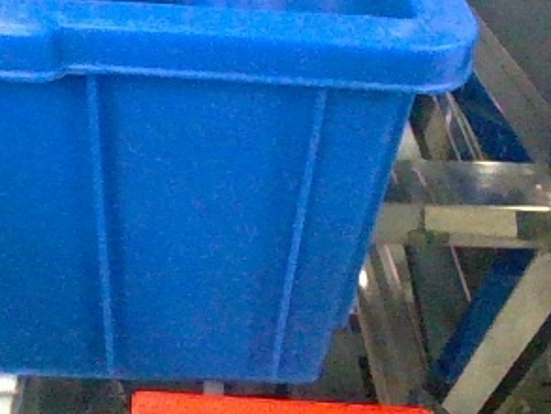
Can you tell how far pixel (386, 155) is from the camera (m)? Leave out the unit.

0.246

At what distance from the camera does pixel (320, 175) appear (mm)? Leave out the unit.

248

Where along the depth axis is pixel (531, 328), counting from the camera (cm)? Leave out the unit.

57.3

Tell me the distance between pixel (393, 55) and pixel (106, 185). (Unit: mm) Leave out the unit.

98

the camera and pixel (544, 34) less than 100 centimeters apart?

yep

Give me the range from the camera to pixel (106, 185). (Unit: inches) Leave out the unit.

9.6

